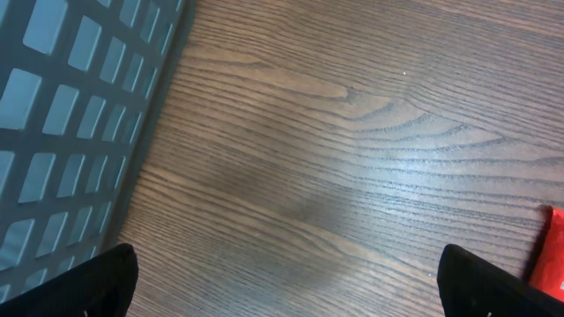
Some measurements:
Prompt: Which way and how far, on each of its three axes, should the hand travel to reach the grey basket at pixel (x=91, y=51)? Use cm. Leave out the unit. Positive means right and up and forward.
Response: -10.2, +5.7, +9.1

Prompt: Which way and how far, on each of its three axes, should the hand travel to reach the crinkled orange plastic packet? Use cm. Leave out the unit. Count right and up and forward as positive.
Response: +19.7, -10.0, +8.1

